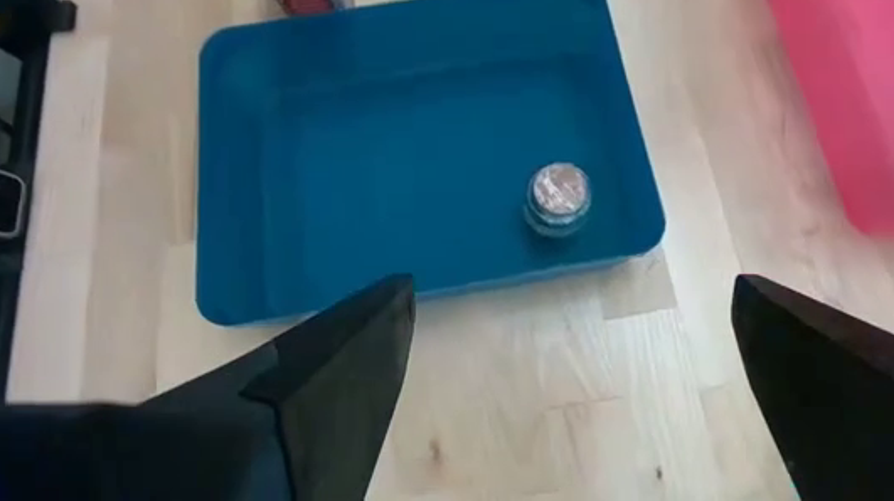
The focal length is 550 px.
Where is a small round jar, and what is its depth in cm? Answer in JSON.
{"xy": [559, 189], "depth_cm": 30.9}
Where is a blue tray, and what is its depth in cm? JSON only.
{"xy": [391, 111], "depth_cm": 39.2}
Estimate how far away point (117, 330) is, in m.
0.35
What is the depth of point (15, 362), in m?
0.34
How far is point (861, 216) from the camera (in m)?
0.35
